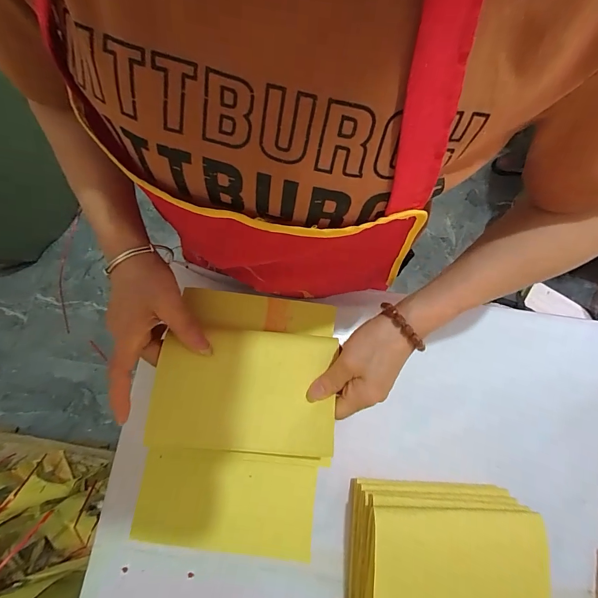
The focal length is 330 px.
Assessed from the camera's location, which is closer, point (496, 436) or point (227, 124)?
point (227, 124)

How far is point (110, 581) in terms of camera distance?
0.347 meters

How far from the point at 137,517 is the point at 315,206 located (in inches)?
12.19

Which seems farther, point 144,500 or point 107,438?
point 107,438

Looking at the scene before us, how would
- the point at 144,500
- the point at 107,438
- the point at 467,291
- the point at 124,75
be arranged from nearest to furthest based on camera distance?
the point at 124,75 → the point at 467,291 → the point at 144,500 → the point at 107,438

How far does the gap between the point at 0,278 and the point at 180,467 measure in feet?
5.018

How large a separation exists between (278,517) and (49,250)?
1518 millimetres

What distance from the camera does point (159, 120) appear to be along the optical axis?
0.158 m

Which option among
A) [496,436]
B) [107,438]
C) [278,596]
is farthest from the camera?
[107,438]

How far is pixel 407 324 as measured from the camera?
26.7 centimetres

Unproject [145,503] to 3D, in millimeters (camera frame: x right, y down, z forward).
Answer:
(-138, 182, 299)

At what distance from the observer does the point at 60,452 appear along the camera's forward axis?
1059mm

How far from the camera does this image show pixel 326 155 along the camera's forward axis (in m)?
0.155

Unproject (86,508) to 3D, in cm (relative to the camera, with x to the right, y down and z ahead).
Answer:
(-50.6, 50.0, 79.9)

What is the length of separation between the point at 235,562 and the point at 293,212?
386mm

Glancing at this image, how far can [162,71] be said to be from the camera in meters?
0.147

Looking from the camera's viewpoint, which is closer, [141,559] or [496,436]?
[141,559]

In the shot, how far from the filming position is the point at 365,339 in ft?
0.924

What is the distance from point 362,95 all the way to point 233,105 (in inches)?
2.28

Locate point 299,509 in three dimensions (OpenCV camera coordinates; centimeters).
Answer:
(0.0, 19.3, 30.7)

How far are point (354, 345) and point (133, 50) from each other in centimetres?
23.5

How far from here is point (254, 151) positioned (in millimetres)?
160

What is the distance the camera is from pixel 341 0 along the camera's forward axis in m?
0.121
